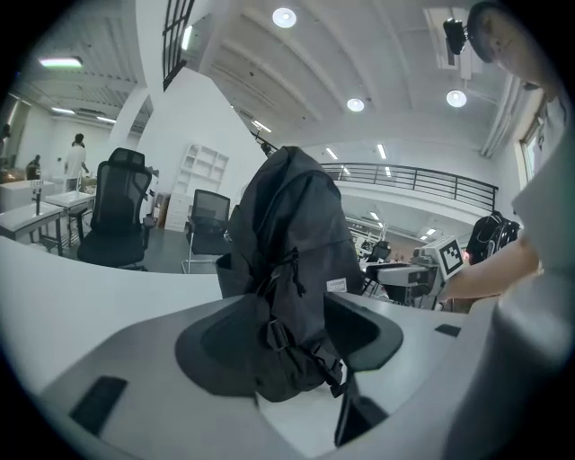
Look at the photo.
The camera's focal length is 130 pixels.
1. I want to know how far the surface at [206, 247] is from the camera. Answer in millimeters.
1292 millimeters.
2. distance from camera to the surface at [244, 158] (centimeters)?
330.3 centimeters.
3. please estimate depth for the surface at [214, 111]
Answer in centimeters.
237.2 centimeters.
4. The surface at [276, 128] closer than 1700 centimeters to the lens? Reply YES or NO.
YES.
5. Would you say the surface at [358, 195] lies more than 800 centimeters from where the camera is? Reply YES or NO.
NO.
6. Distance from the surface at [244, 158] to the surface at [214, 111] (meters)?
1.417 meters.
